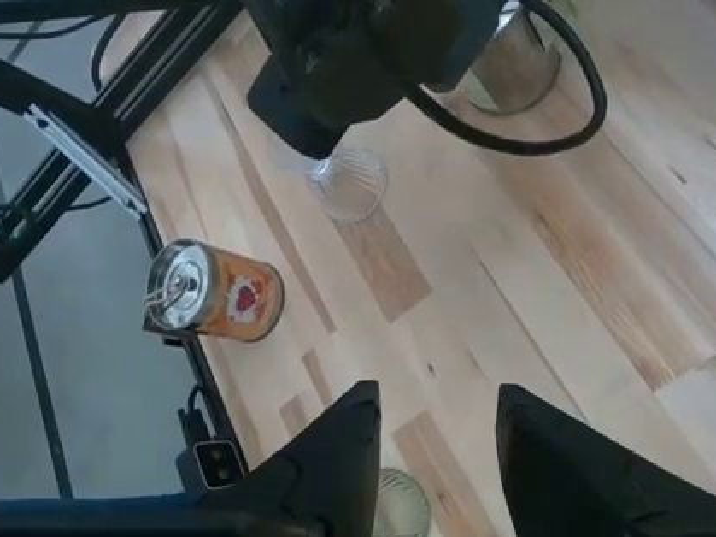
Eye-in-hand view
Roughly how long would you say the orange tin at (211, 293) is?
Probably 11 centimeters.
Depth estimate for the orange tin at (211, 293), please.
Approximately 44 centimeters.
What width must the gripper clear to close on the orange tin at (211, 293)?
About 7 centimeters, judging by the image.
